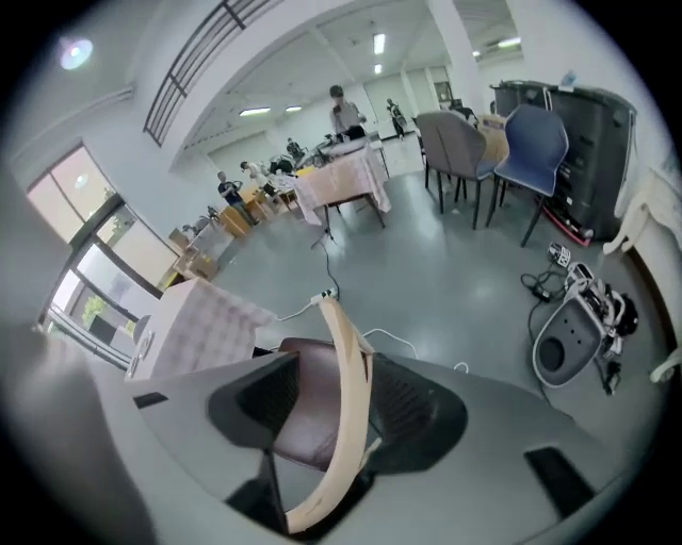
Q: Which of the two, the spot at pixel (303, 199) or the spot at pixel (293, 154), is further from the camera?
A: The spot at pixel (293, 154) is further away.
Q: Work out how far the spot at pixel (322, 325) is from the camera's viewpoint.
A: 1.04 m or so.
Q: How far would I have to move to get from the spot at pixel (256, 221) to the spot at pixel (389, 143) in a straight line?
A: About 4.39 m.
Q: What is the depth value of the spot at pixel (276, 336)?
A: Estimated at 1.13 m.
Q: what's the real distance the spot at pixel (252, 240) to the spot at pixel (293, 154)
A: I'd say 3.35 m.
